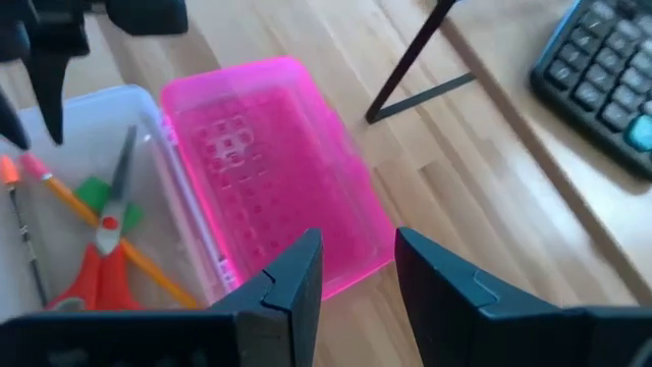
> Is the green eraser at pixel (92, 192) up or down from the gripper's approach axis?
Down
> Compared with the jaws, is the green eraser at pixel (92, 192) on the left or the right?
Left
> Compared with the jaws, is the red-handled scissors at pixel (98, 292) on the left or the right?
Left
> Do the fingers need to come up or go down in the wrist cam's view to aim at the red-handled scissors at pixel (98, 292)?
Down
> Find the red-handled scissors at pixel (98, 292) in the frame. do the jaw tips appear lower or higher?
Higher
